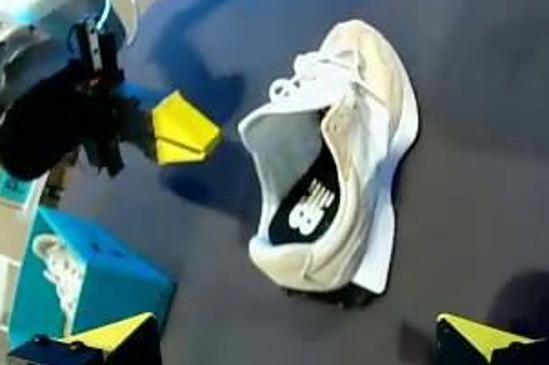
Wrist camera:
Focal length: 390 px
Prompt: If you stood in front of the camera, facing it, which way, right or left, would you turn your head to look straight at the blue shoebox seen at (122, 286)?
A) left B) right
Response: B

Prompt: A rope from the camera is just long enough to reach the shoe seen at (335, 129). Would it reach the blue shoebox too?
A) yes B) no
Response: B

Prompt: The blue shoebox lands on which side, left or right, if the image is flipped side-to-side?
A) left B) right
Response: B

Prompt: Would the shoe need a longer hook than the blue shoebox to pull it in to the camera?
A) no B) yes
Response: A

